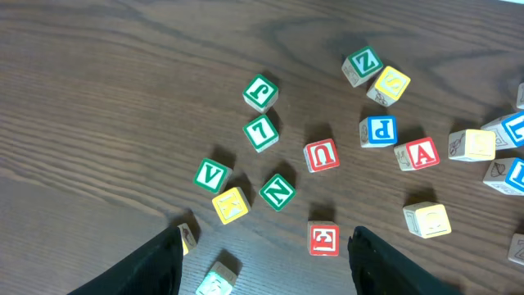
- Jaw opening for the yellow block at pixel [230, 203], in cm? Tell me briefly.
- The width across the yellow block at pixel [230, 203] works out to 3 cm.
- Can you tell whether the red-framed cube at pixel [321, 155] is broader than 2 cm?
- yep
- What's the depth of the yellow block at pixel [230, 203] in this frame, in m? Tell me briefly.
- The z-distance from the camera to the yellow block at pixel [230, 203] is 0.28 m.
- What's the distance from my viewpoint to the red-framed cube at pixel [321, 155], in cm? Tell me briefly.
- In camera coordinates, the red-framed cube at pixel [321, 155] has a depth of 28 cm.
